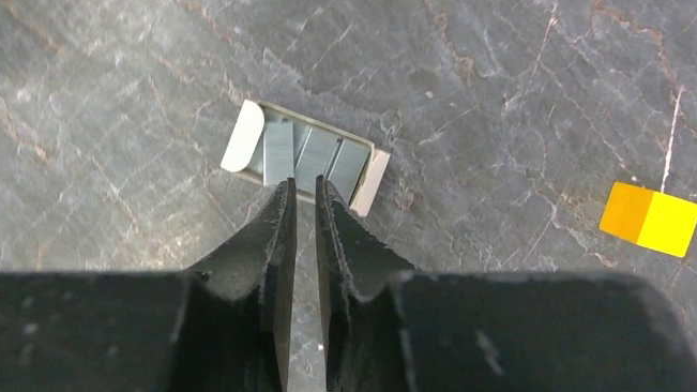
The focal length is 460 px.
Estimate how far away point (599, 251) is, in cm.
23.0
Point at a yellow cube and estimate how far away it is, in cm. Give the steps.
Location: (648, 216)
Edges: (640, 245), (658, 192)
Size in the image = √((658 − 640)² + (245 − 192)²) = 56 px
True size ≈ 2.5 cm
Depth = focal length × true size ÷ size in the image = 460 × 2.5 ÷ 56 = 20.5 cm
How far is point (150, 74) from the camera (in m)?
0.20
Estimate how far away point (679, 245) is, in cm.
20.6
